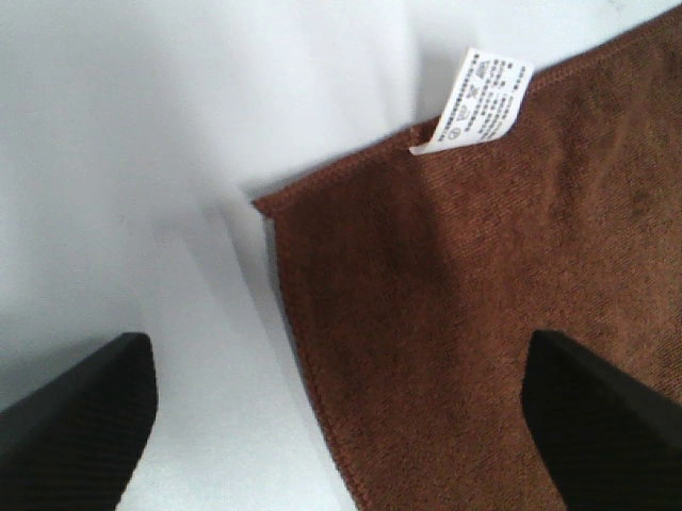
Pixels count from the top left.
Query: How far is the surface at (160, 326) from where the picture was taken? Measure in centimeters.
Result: 12.5 cm
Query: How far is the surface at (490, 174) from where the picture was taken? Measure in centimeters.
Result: 16.2 cm
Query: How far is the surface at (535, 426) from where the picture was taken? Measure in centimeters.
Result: 11.6 cm
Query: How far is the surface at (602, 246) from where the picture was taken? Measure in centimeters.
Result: 18.1 cm
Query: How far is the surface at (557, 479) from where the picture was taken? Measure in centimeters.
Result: 10.7 cm
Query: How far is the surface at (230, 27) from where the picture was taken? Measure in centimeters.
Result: 13.0 cm
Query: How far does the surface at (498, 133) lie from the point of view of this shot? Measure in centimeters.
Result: 16.1 cm
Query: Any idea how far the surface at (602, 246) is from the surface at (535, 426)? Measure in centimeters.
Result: 8.9 cm
